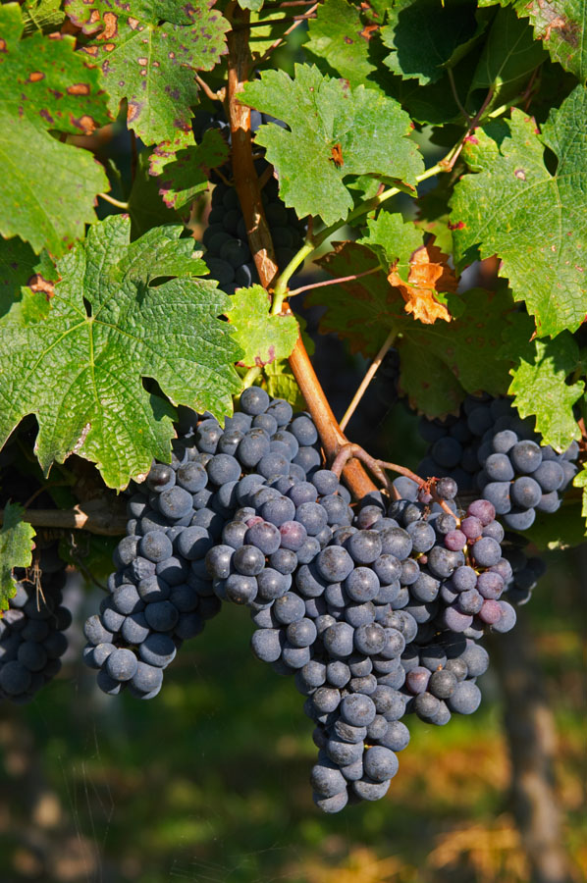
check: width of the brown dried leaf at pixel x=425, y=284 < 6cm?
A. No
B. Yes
B.
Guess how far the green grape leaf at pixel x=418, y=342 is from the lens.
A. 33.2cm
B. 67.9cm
B.
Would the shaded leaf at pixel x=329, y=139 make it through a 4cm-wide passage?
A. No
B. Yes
A.
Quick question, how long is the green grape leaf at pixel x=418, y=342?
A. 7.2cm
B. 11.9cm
B.
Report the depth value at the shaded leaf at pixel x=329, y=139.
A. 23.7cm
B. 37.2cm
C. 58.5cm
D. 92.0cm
C.
